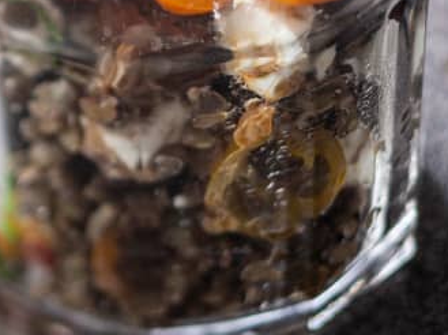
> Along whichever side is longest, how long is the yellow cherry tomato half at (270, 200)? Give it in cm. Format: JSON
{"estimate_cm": 2}
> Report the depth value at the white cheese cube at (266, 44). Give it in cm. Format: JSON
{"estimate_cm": 34}
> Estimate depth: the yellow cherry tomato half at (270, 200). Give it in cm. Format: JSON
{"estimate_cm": 36}
